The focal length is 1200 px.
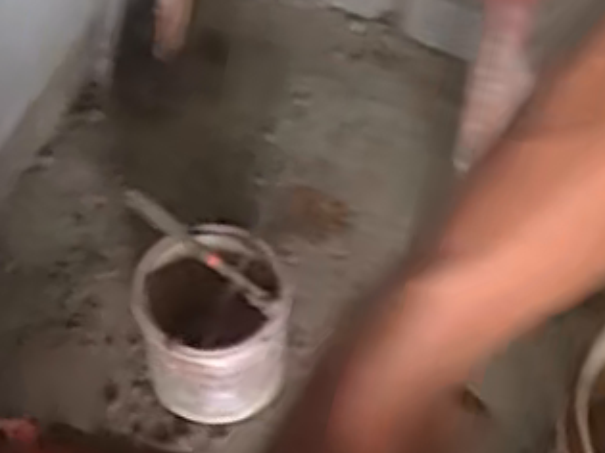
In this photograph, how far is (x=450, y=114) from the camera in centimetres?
177.5

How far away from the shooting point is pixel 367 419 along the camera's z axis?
42.8 centimetres

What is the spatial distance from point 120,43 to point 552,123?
138.3cm

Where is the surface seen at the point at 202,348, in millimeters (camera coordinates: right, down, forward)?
(-117, 143, 1391)

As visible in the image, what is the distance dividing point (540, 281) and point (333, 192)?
4.233 ft

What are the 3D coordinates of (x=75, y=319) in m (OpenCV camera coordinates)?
(-0.304, 0.124, 1.585)

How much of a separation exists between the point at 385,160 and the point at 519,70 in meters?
0.709

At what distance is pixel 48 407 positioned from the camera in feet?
5.223

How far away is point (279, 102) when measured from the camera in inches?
70.30

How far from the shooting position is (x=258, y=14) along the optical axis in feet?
6.043

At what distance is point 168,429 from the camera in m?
1.506

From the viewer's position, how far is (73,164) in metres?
1.696

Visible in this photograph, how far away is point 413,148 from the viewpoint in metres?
1.763

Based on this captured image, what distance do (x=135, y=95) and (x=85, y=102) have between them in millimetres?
74

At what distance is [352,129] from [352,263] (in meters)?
0.219

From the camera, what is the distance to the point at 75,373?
5.173ft

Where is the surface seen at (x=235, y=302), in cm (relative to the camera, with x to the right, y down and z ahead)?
(-7.9, 8.9, 139.7)
